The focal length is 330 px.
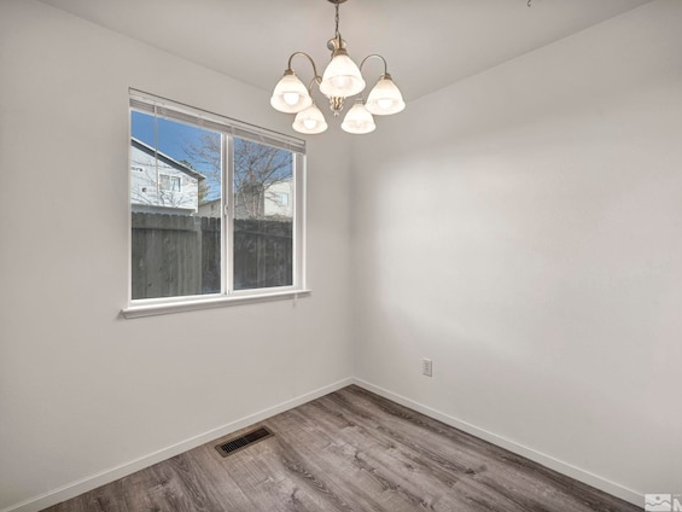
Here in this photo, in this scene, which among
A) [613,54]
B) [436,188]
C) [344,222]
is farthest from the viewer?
[344,222]

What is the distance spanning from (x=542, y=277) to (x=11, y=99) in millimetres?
2982

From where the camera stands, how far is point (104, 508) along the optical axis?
5.33 ft

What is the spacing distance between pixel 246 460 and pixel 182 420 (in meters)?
0.49

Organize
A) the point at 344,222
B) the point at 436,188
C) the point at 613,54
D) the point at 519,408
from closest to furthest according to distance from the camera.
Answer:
1. the point at 613,54
2. the point at 519,408
3. the point at 436,188
4. the point at 344,222

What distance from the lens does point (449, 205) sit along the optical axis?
8.05ft

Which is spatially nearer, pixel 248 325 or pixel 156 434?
pixel 156 434

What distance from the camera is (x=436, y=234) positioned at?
254 cm

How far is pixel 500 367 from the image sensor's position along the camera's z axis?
2207 millimetres

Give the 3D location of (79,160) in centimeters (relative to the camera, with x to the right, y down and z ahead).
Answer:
(-141, -51, 172)

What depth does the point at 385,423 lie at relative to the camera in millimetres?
2485

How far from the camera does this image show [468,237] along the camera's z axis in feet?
7.72

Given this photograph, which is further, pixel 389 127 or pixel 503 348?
pixel 389 127

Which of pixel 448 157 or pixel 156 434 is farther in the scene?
pixel 448 157

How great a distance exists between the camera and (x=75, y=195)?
67.2 inches

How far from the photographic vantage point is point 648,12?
65.9 inches

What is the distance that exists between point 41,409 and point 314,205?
215 centimetres

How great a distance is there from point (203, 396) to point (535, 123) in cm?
276

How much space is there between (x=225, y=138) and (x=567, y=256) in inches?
93.0

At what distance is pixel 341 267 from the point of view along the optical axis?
10.1 ft

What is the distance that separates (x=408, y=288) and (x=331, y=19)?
1.91 metres

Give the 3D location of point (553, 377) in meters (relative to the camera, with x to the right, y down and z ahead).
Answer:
(1.26, 0.72, 1.99)

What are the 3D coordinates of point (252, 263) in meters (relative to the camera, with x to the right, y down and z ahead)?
(-0.70, 0.06, 2.57)
